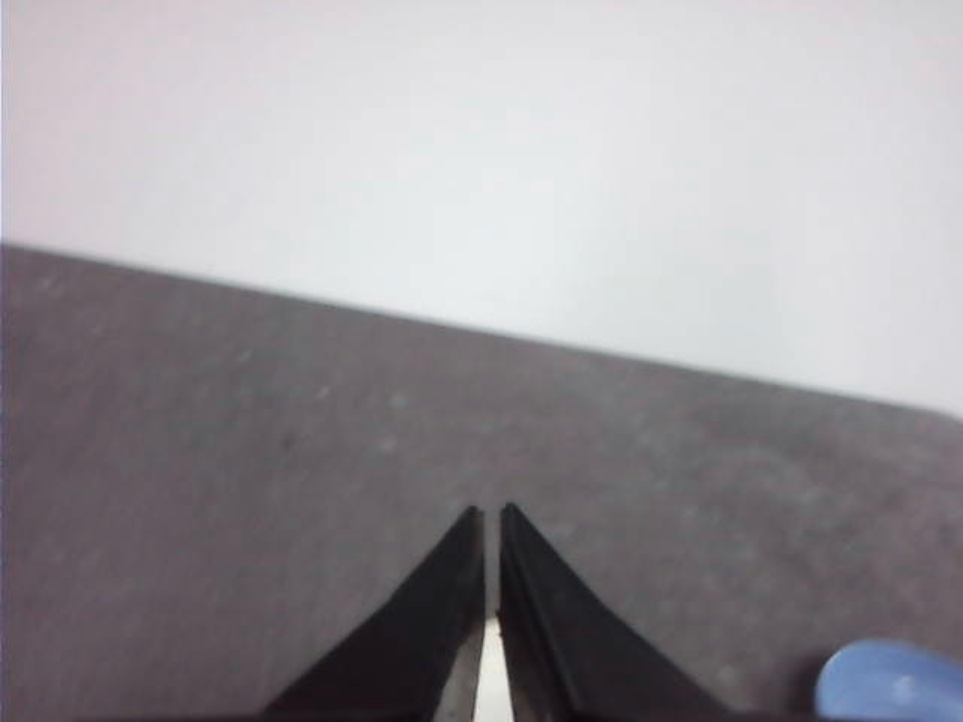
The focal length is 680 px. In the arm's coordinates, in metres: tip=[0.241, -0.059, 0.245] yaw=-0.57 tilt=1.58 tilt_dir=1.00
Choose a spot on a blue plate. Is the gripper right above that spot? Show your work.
Blue plate: at (877, 677)
Spot straight below the gripper: below the image
Error right in the image ≈ 0.313 m
Error up in the image ≈ 0.241 m
Image right, in the arm's axes = (cos(yaw), sin(yaw)) = (cos(-0.57), sin(-0.57)) = (0.842, -0.540)
Image up, in the arm's axes = (-sin(yaw), cos(yaw)) = (0.540, 0.842)
Move = error right × image right + error up × image up = 0.313 × (0.842, -0.540) + 0.241 × (0.540, 0.842) = (0.394, 0.034) m
Target = tip + move = (0.241, -0.059) + (0.394, 0.034) = (0.635, -0.025) m
Length of the move = √(0.394² + 0.034²) = 0.395 m
Lined up (within 0.02 m)? 0.395 ≥ 0.02, so no
